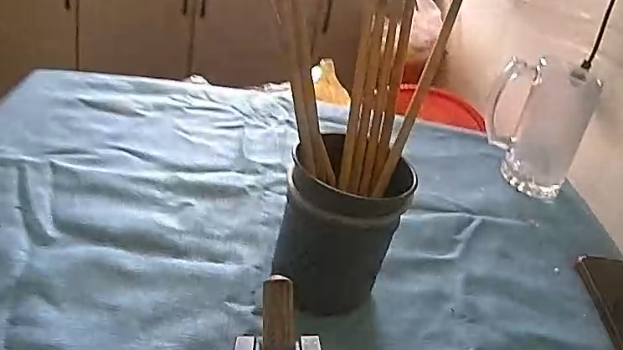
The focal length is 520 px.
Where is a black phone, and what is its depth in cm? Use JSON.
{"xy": [610, 279], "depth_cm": 42.5}
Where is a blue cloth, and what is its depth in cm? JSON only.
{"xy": [70, 279], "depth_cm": 33.4}
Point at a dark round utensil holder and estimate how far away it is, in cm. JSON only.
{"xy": [335, 237], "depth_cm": 30.9}
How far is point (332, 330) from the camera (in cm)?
34.2
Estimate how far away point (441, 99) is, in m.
1.01
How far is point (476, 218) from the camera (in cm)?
48.5
